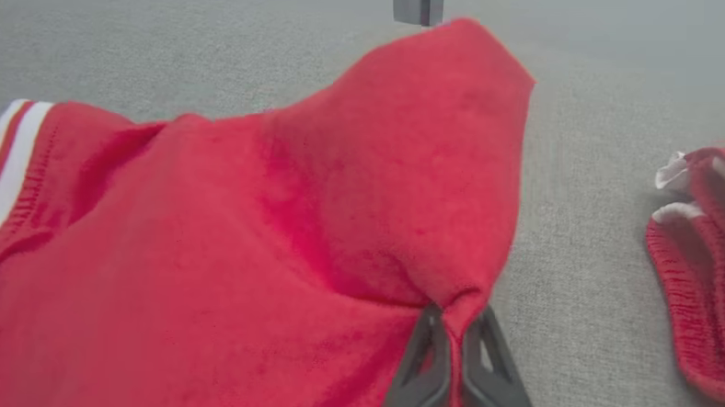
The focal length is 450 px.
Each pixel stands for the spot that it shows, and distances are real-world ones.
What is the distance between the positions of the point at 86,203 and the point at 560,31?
586 mm

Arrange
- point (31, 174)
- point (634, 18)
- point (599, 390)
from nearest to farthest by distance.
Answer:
point (599, 390) → point (31, 174) → point (634, 18)

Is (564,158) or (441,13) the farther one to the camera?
(441,13)

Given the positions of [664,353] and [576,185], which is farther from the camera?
[576,185]

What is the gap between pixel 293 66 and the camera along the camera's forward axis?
0.989 feet

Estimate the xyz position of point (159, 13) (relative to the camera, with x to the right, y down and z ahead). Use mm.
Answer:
(-137, -130, 365)

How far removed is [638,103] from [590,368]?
0.207 meters

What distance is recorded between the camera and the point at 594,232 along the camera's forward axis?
196 millimetres

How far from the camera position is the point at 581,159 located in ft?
0.770

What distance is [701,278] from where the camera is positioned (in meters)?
0.162

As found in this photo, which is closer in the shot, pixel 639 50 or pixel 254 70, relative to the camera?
pixel 254 70

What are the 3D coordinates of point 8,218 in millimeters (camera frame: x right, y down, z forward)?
(-130, 7, 193)

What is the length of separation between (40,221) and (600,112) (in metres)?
0.284

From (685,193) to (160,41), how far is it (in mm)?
323

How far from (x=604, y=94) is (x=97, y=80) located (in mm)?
301

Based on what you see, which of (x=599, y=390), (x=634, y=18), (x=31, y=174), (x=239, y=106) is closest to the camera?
(x=599, y=390)

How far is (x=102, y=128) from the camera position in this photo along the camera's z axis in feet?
0.673

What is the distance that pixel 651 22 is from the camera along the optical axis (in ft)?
1.790

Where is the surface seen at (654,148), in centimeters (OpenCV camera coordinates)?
(16.6, -3.4, 24.3)

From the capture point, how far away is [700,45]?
0.537 m

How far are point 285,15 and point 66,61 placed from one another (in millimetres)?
141

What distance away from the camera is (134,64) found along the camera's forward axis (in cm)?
30.3

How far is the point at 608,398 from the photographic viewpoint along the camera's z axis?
0.141m
